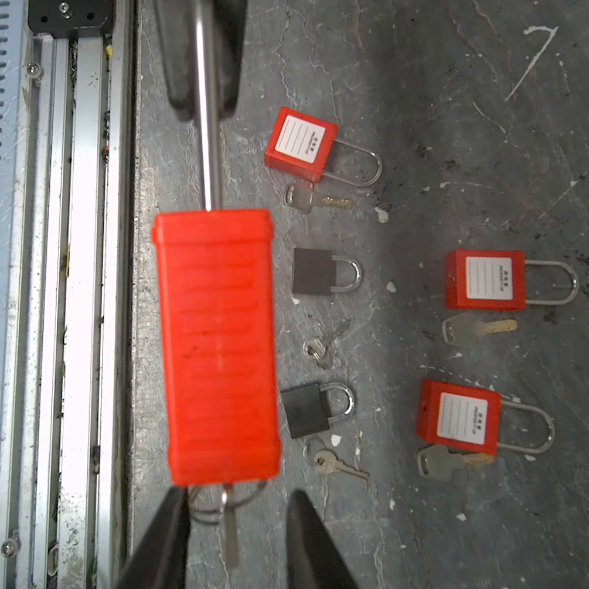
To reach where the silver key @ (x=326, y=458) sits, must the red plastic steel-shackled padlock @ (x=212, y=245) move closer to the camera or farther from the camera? farther
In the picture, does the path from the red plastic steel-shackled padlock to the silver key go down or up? down
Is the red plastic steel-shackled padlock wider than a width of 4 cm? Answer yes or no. no
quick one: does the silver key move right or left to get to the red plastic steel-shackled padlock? left
